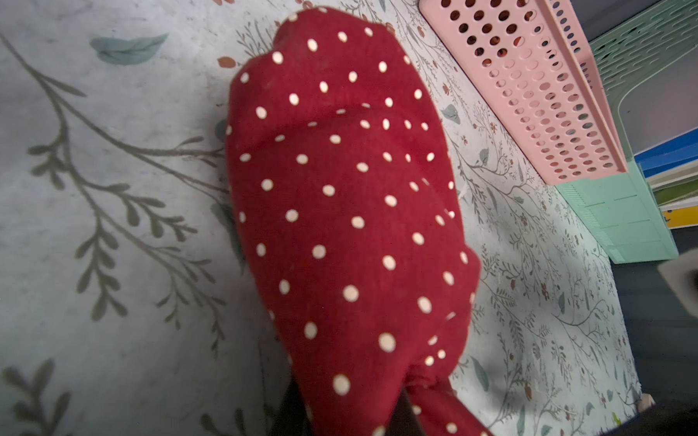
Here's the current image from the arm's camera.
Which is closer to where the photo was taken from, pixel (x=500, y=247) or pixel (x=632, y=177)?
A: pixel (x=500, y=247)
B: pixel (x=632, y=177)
A
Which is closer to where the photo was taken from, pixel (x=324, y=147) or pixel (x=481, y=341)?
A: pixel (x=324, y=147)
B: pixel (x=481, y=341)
A
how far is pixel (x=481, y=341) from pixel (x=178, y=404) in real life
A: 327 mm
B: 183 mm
B
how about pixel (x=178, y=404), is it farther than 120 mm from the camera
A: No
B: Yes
A
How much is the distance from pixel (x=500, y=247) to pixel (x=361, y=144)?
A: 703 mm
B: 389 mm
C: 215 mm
C
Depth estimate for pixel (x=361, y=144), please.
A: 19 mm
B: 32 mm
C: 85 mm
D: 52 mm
C
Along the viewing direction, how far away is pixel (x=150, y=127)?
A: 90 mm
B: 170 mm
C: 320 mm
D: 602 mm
A
